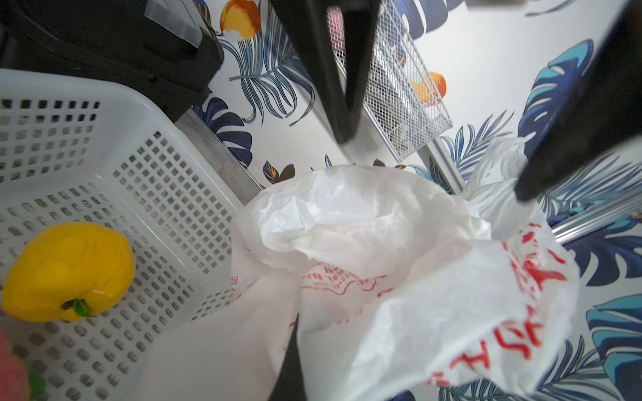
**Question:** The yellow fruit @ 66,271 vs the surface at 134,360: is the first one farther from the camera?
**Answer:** No.

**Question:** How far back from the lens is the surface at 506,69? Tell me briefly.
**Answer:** The surface at 506,69 sits about 0.447 metres away.

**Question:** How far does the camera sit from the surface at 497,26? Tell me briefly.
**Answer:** Looks like 0.420 metres.

